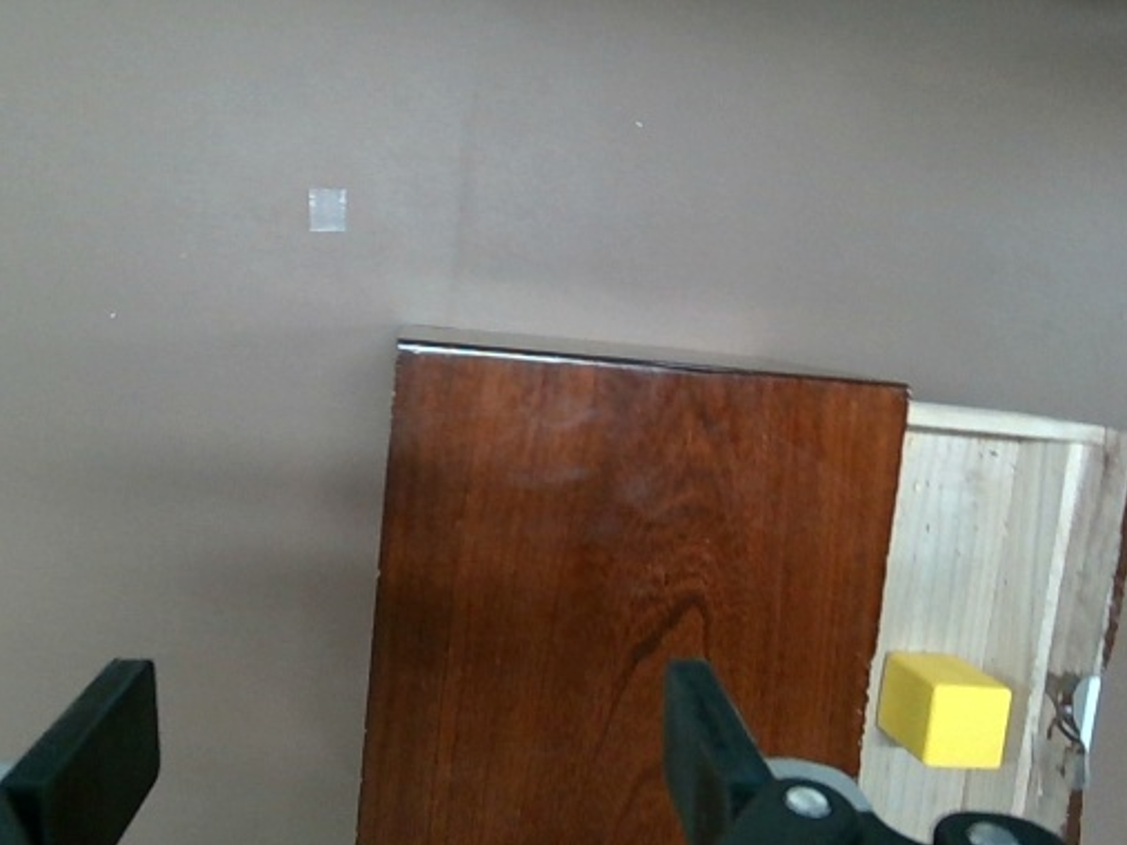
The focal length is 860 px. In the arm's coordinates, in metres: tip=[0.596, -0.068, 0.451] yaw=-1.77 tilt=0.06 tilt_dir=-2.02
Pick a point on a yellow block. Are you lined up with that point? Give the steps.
Yellow block: pixel (941, 706)
Going straight down, the gripper lands at: (414, 443)
Offset right in the image ≈ 0.295 m
Offset up in the image ≈ -0.169 m
Image right, in the arm's axes = (cos(yaw), sin(yaw)) = (cos(-1.77), sin(-1.77)) = (-0.198, -0.980)
Image up, in the arm's axes = (-sin(yaw), cos(yaw)) = (0.980, -0.198)
Move = offset right * image right + offset up * image up = 0.295 * (-0.198, -0.980) + (-0.169) * (0.980, -0.198) = (-0.224, -0.256) m
Goal = tip + move = (0.596, -0.068) + (-0.224, -0.256) = (0.372, -0.324) m
Length of the move = sqrt((-0.224)^2 + (-0.256)^2) = 0.340 m
Lined up (within 0.02 m)? 0.340 >= 0.02, so no
